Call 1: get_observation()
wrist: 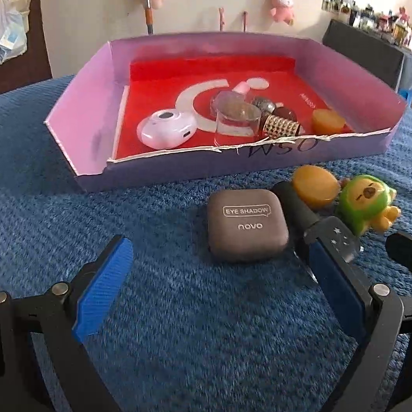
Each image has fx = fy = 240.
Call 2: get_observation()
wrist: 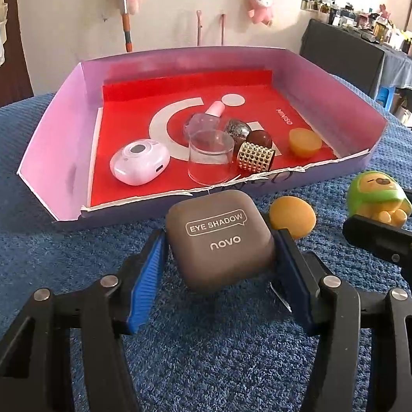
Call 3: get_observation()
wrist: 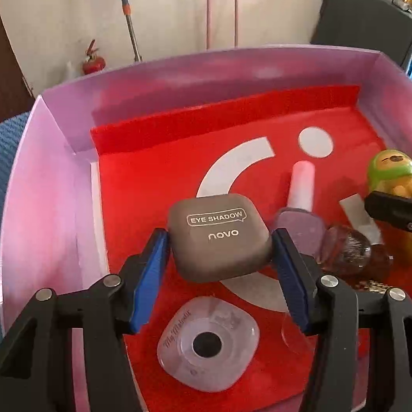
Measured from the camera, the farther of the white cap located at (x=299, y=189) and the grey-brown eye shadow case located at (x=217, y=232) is the white cap.
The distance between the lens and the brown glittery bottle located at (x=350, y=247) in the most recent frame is 12 cm.
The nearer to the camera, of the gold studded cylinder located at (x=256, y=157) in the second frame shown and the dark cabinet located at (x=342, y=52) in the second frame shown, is the gold studded cylinder.
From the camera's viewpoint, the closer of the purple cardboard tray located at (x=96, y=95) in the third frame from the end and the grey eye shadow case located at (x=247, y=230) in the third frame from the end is the grey eye shadow case.
